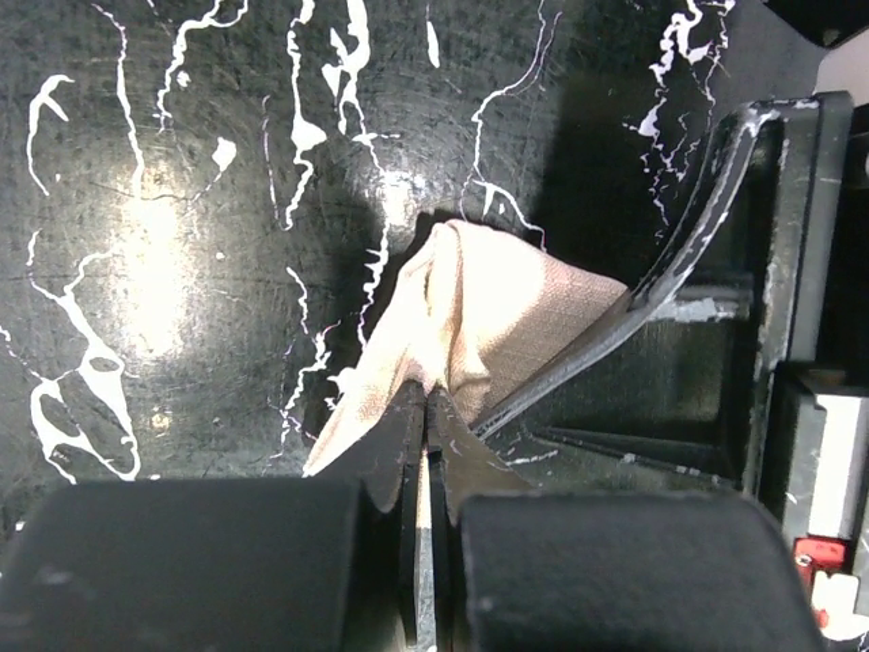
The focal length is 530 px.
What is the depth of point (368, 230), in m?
0.146
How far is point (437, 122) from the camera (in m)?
0.141
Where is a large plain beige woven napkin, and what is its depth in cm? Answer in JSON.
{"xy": [484, 306], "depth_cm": 15.4}
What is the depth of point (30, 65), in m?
0.118
